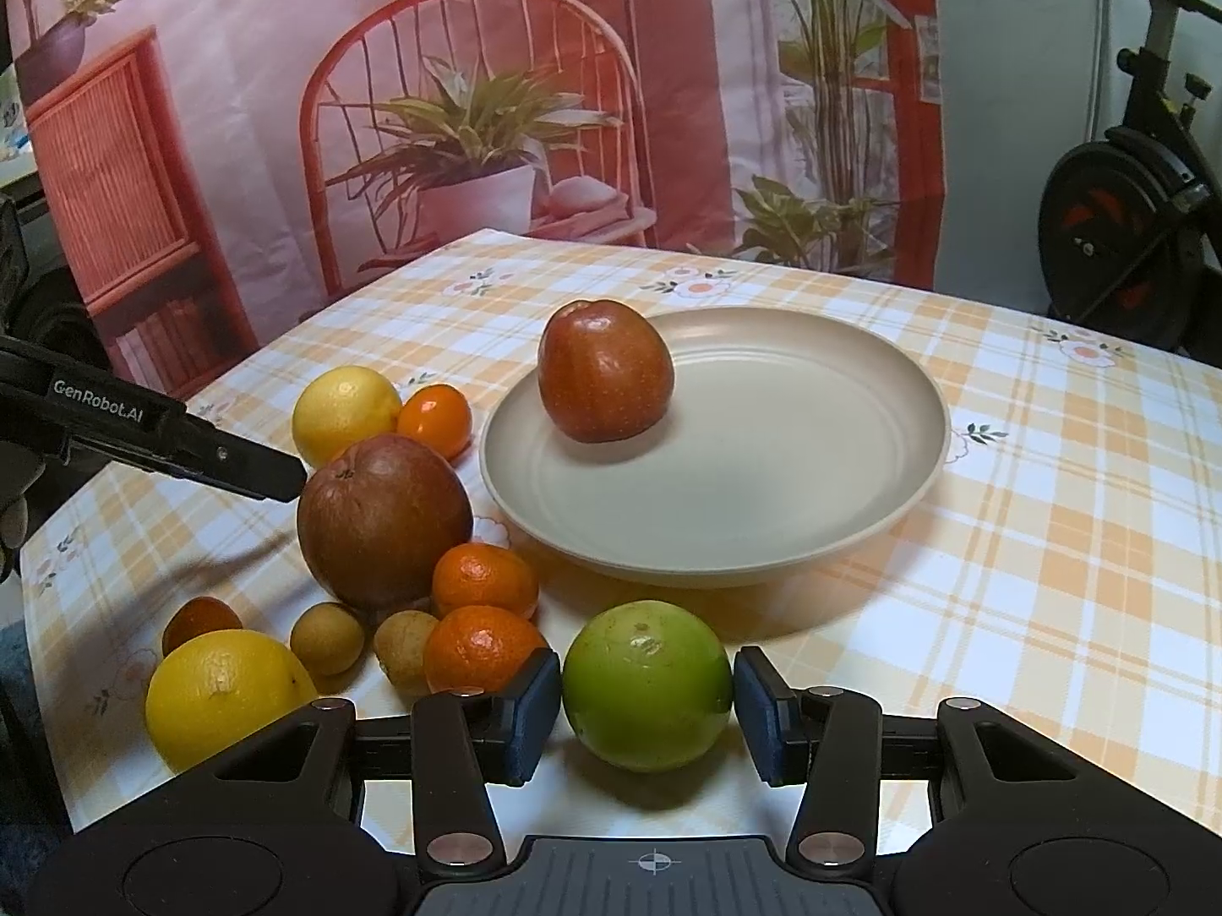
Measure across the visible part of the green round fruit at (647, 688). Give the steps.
Actual span ≈ 4.0 cm
Edges: (644, 601), (651, 772)
Apparent span = √((651 − 644)² + (772 − 601)²) = 171 px
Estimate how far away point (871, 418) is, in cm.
27.3
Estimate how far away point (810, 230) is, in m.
0.838
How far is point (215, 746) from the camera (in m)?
0.142
